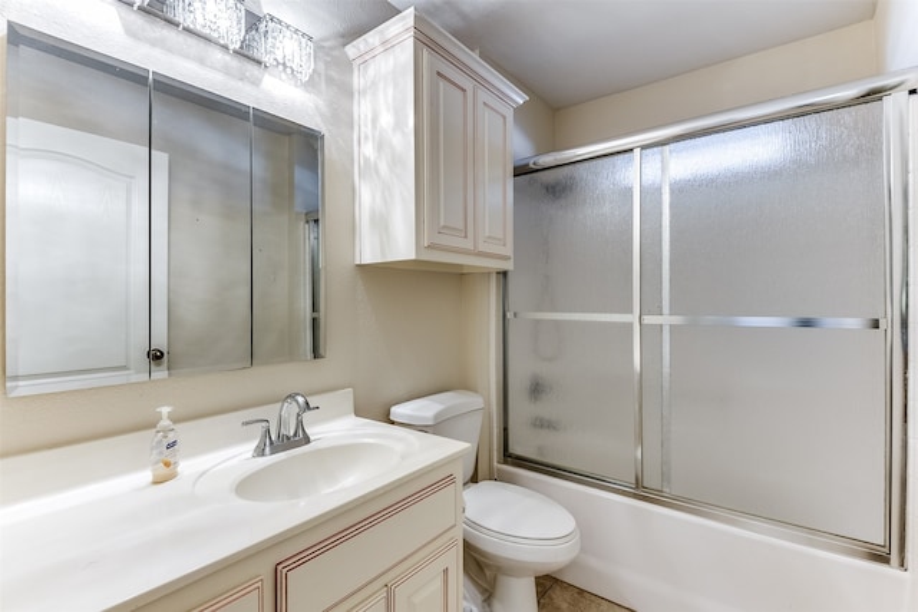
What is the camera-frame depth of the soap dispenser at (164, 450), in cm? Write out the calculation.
Edge pixels: (164, 406), (164, 482)
Physical size parallel to the image plane ≈ 17.5 cm
Apparent size = 482 - 406 = 76 px
Focal length ≈ 410 px
Distance from the camera = focal length × physical size / apparent size = 410 × 17.5 / 76 = 94.4 cm
